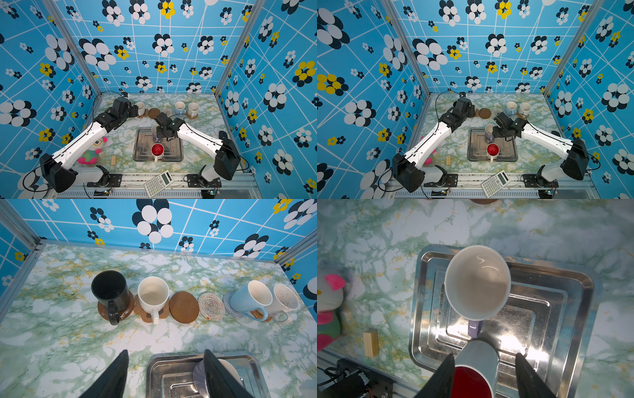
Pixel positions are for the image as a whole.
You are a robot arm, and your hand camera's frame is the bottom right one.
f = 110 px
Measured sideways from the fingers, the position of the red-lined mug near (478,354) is 0.6 centimetres to the left.
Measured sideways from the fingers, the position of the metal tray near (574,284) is 15.9 centimetres to the right.
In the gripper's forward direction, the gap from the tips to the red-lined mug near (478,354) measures 6.0 centimetres.
